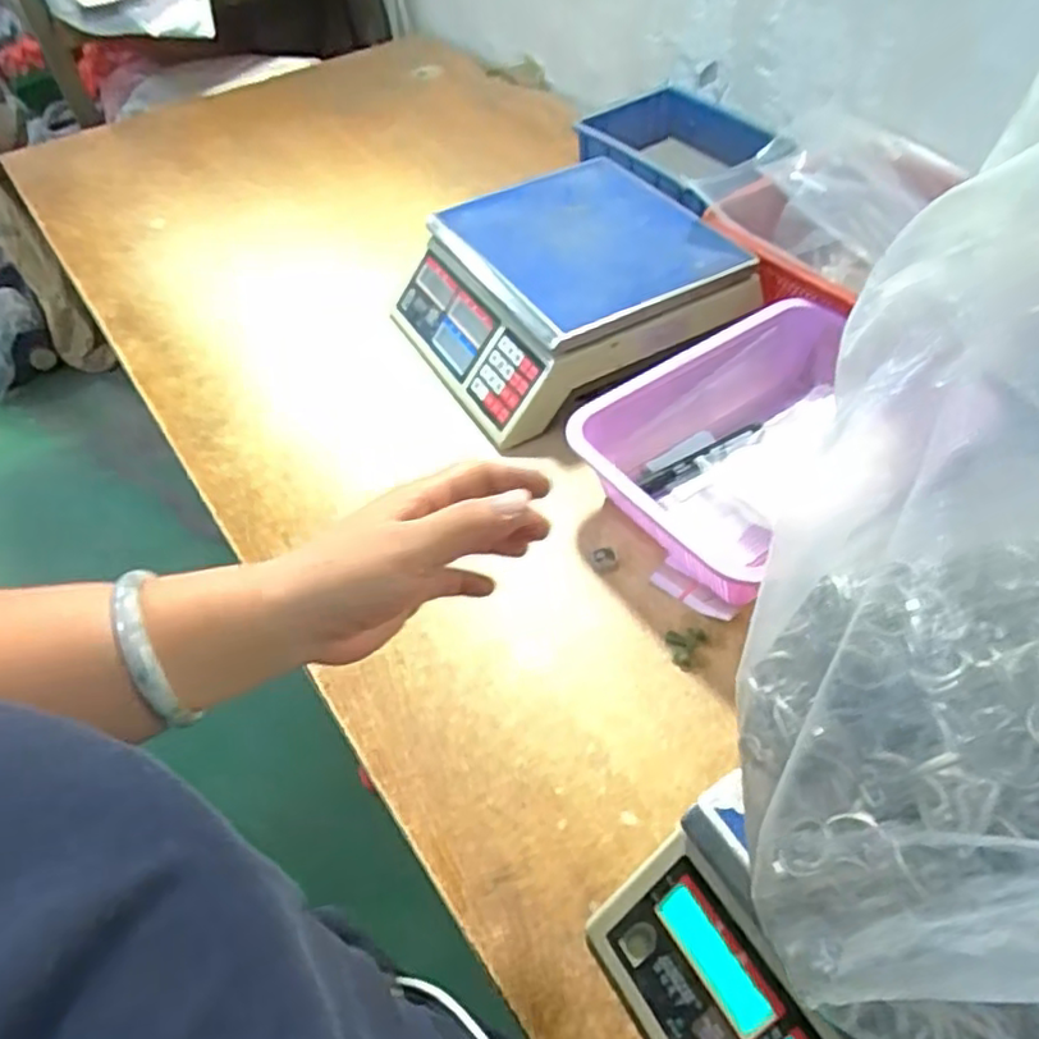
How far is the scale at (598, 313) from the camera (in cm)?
82.8
